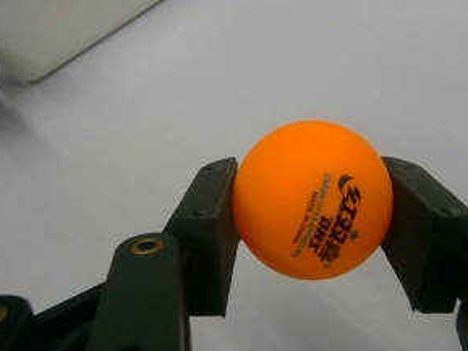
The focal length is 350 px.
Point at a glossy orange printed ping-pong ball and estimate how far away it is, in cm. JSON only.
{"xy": [313, 193], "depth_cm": 8.2}
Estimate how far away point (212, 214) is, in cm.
7.7
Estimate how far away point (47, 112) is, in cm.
30.5
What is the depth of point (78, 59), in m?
0.351
